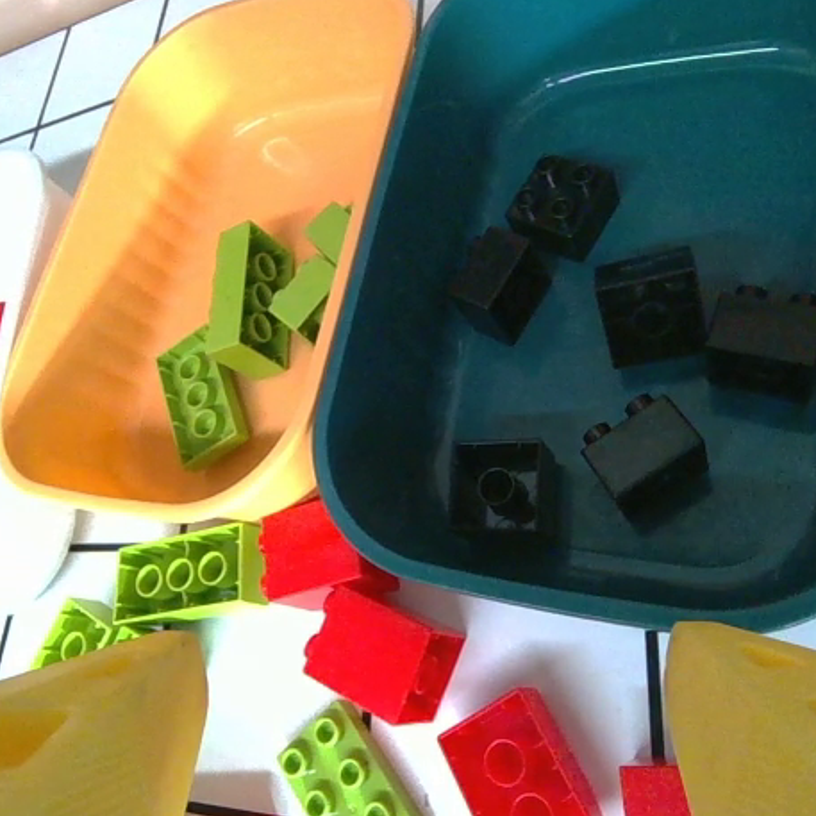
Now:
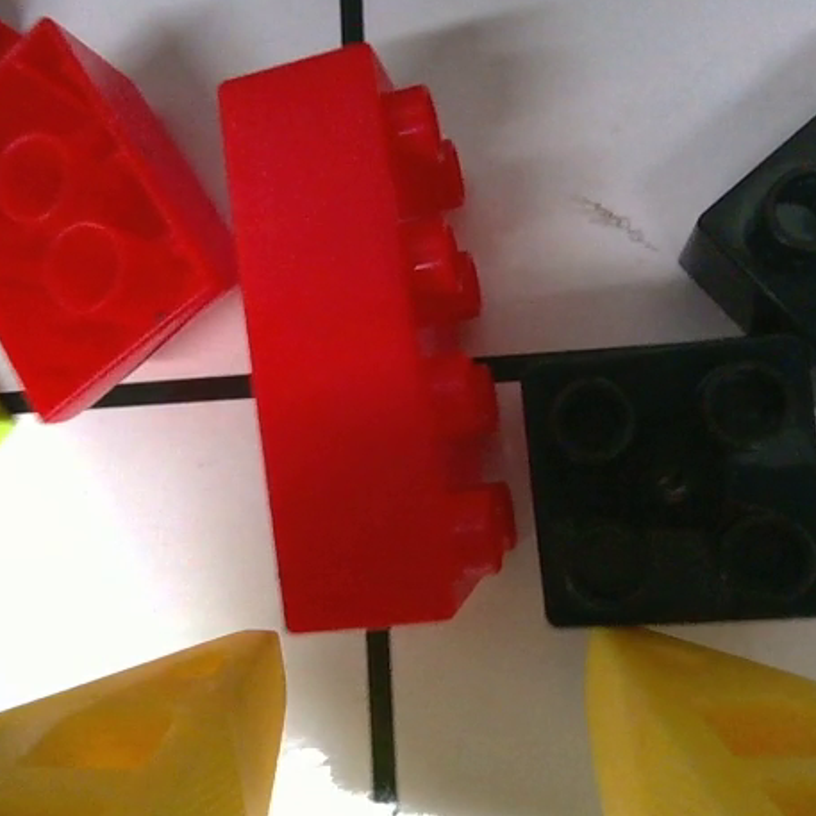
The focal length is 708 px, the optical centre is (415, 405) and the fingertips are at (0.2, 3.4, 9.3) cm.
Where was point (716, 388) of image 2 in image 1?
out of view
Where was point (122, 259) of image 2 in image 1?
out of view
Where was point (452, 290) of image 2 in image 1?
out of view
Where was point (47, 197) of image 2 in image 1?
[512, 774]
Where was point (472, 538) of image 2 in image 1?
out of view
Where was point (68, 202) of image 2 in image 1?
[524, 781]
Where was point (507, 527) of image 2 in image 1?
out of view
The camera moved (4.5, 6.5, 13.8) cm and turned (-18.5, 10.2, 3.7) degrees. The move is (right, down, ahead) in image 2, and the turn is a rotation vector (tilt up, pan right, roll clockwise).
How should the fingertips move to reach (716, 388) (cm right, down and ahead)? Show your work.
In image 1: out of view, so can't triangulate
Depth ≈ 7.6 cm
Right of the camera = (x - centre x) · depth / focal length = (716 - 415) · 7.6 / 708 = 3.2 cm
Down from the camera = (y - centre y) · depth / focal length = (388 - 405) · 7.6 / 708 = -0.2 cm
From the fingertips = (right, down, depth) - fingertips = (3.2, -0.2, 7.6) - (0.2, 3.4, 9.3) = (3.0, -3.6, -1.7) cm
Would closing now pinch that exact spot? no
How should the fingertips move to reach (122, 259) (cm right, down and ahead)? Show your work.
In image 1: out of view, so can't triangulate
Depth ≈ 9.3 cm
Right of the camera = (x - centre x) · depth / focal length = (122 - 415) · 9.3 / 708 = -3.8 cm
Down from the camera = (y - centre y) · depth / focal length = (259 - 405) · 9.3 / 708 = -1.9 cm
From the fingertips = (right, down, depth) - fingertips = (-3.8, -1.9, 9.3) - (0.2, 3.4, 9.3) = (-4.0, -5.3, 0.0) cm
Would closing now pinch that exact spot? no
